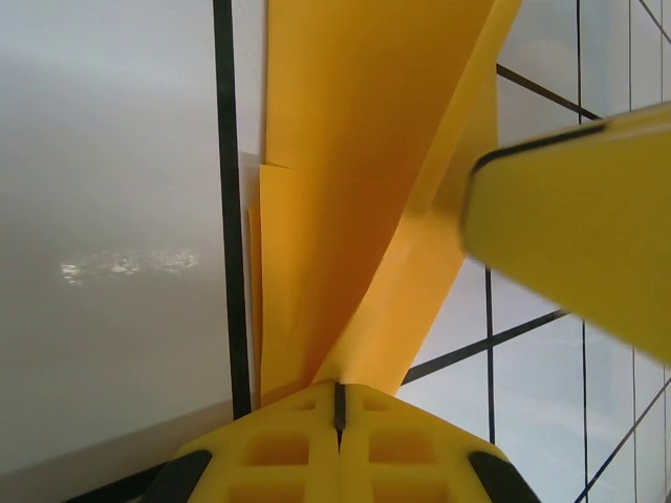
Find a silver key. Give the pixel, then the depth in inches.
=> no silver key visible
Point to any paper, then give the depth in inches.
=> (x=346, y=157), 4 inches
